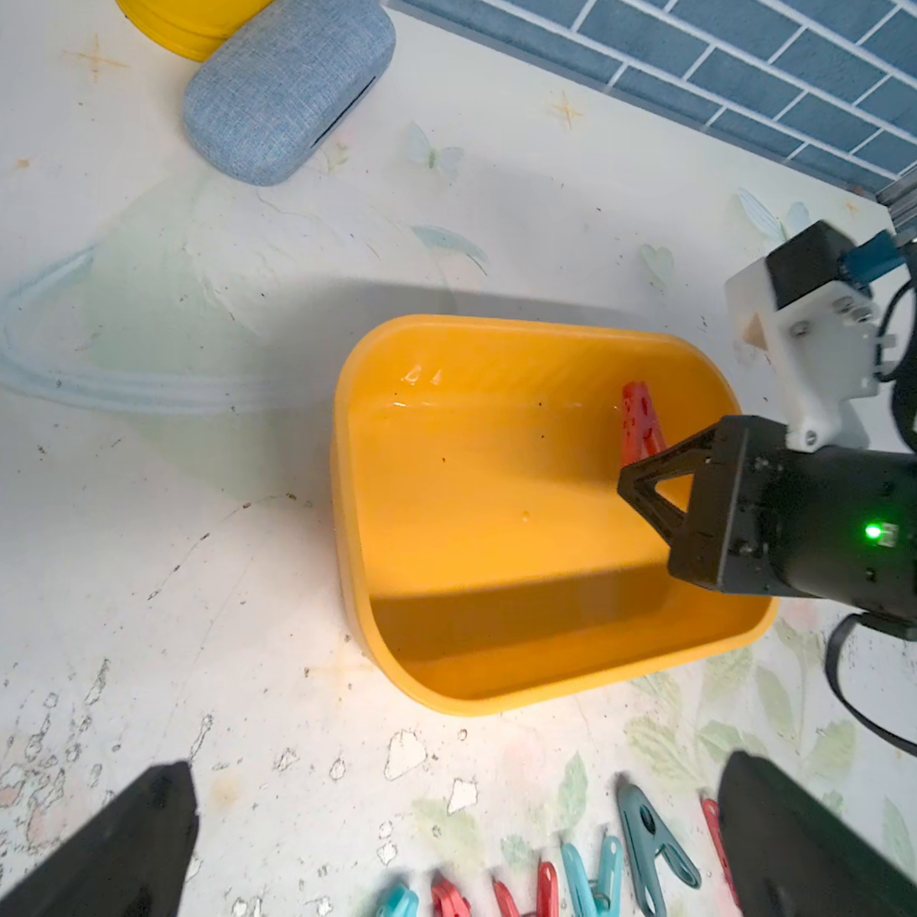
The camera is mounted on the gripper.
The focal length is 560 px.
[request] The grey-blue fabric case at 269,94 left of the gripper? Yes or no?
[reply] yes
[request] wrist cam says up or down from the gripper's centerline for the grey-blue fabric case at 269,94?
[reply] up
[request] The orange clothespin at 644,437 sideways from the fingers: how far? In mm, please.
[reply] right by 113 mm
[request] What is the depth gap between the gripper fingertips and the grey-blue fabric case at 269,94, along the approach direction only? In mm, please.
[reply] 282 mm
[request] how far ahead along the gripper direction is the orange clothespin at 644,437
In mm, please.
[reply] 245 mm
